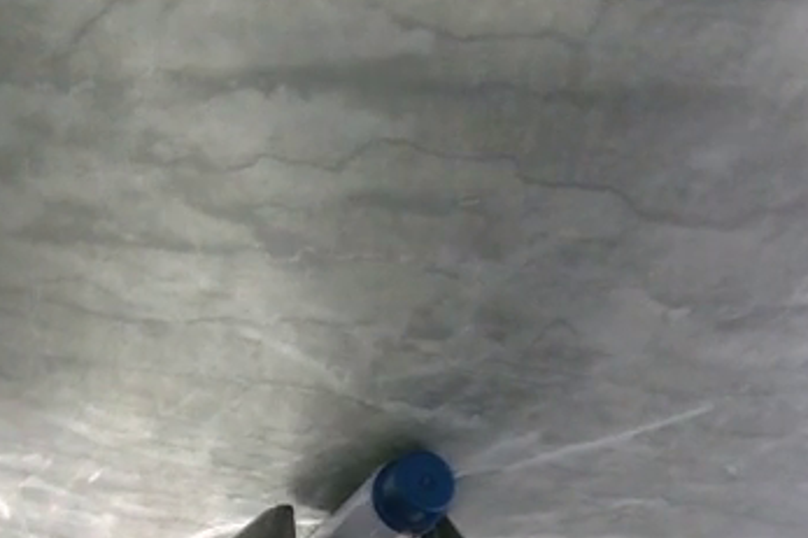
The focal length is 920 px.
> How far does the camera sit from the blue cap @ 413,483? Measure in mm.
The depth is 126 mm.
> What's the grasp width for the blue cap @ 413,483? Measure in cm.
Something like 1.2 cm.
